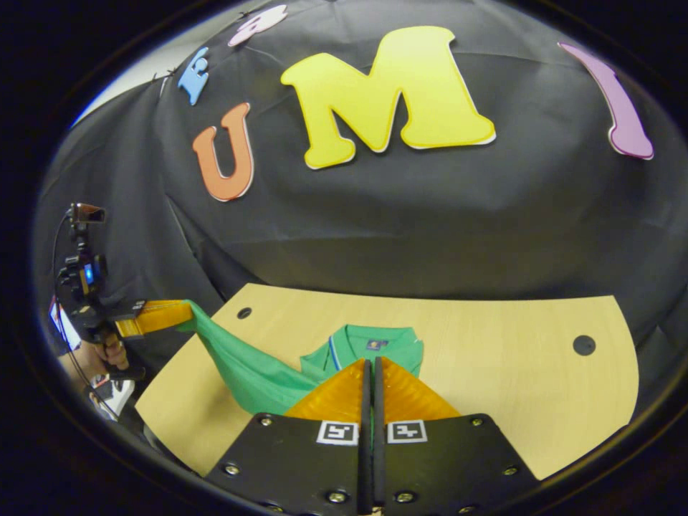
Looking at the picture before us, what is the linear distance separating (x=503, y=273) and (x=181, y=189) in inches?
41.54

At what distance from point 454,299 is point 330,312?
0.966 feet

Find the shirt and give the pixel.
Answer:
[246,373]

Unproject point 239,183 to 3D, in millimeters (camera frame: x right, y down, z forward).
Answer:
(-289, -231, 552)

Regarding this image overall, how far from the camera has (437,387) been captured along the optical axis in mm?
282

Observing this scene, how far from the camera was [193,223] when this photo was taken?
0.750 m

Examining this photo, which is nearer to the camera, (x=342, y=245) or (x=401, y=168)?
(x=401, y=168)

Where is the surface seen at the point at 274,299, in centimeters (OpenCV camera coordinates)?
(-20.8, 13.9, 65.2)

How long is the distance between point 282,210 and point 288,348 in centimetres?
36.1

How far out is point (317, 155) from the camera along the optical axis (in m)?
0.419

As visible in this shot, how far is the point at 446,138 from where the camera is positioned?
0.291 meters

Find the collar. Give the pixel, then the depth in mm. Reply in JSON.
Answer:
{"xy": [372, 340], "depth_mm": 429}

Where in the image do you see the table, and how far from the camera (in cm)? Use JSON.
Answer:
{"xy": [520, 373], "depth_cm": 23.8}

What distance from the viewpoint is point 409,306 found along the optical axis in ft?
1.592

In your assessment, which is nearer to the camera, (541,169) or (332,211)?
(541,169)

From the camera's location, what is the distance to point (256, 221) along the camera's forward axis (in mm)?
593

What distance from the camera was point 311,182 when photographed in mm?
459

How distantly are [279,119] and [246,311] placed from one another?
59.0 cm

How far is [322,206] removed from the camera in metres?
0.475

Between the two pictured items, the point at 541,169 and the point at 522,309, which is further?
the point at 522,309
